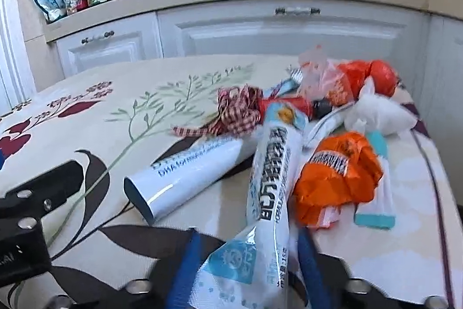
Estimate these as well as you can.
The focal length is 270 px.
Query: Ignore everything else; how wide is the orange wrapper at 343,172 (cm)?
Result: 3.3 centimetres
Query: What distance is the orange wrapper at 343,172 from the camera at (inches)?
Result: 5.0 inches
